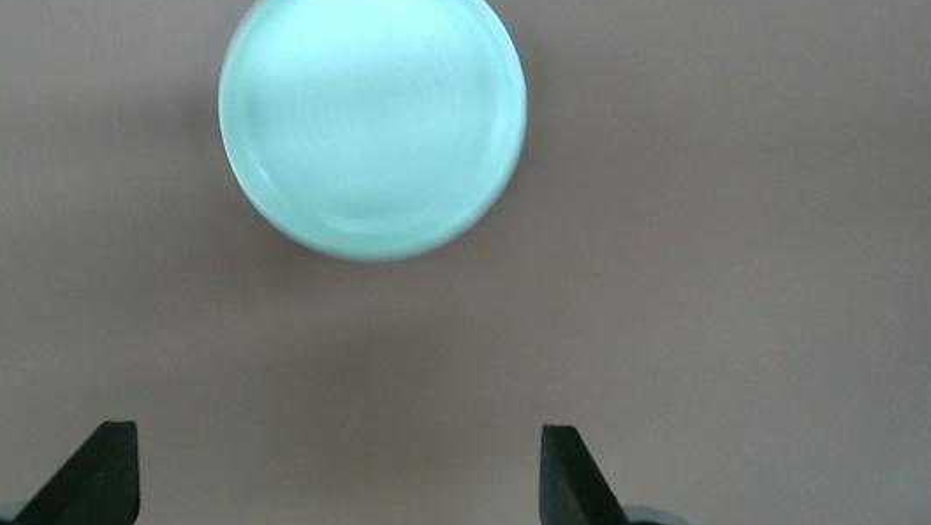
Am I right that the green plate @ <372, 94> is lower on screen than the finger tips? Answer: no
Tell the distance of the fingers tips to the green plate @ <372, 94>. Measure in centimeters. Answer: 27.8
